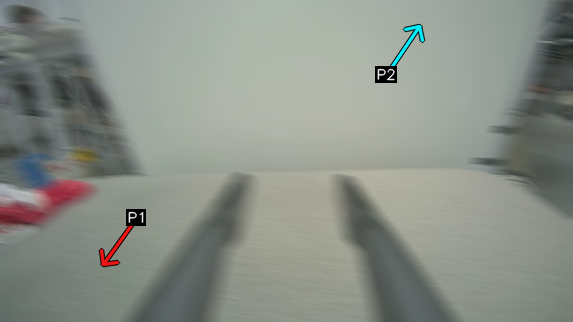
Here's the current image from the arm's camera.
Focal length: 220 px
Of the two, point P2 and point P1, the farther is point P2.
